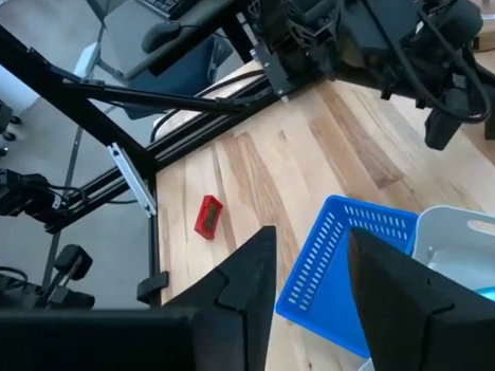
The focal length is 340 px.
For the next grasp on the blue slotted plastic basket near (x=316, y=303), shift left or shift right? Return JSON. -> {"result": "right"}
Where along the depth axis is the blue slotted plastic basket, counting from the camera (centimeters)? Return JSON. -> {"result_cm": 41.4}
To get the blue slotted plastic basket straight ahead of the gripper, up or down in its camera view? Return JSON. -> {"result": "down"}
